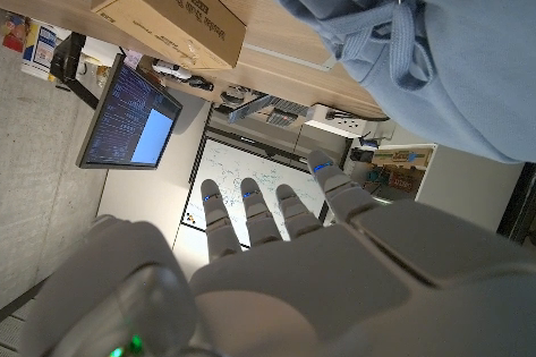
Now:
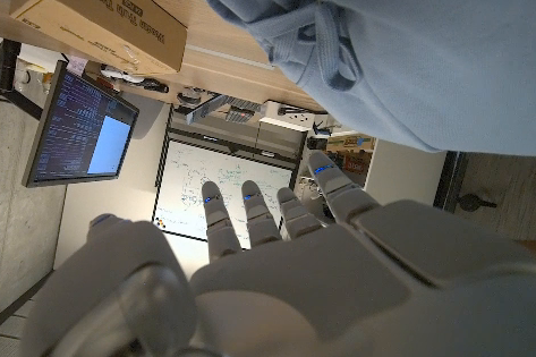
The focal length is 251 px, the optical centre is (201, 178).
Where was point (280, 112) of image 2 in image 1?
[328, 116]
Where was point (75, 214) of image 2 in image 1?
[112, 201]
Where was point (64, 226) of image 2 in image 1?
[101, 210]
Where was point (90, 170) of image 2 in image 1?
[133, 159]
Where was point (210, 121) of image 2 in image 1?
[248, 123]
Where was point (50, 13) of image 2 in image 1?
[128, 8]
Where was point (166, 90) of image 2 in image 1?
[210, 88]
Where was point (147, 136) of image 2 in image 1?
[186, 132]
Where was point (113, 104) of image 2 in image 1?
[160, 99]
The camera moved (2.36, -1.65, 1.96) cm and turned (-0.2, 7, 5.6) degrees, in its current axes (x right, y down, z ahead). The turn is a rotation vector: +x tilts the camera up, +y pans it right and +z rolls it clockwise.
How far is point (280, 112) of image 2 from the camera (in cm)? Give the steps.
In image 1: (328, 116)
Lens distortion: small, but non-square pixels can throw off triangulation
Depth ≈ 68.1 cm
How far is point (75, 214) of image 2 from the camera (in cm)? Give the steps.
In image 1: (112, 201)
Lens distortion: small
Without the rotation = (112, 201) rotated by (0.2, -7, -5.6) degrees = (79, 212)
Parallax in x = 79 - 75 = 4 px, too small to triangulate
Depth ≈ 247.0 cm
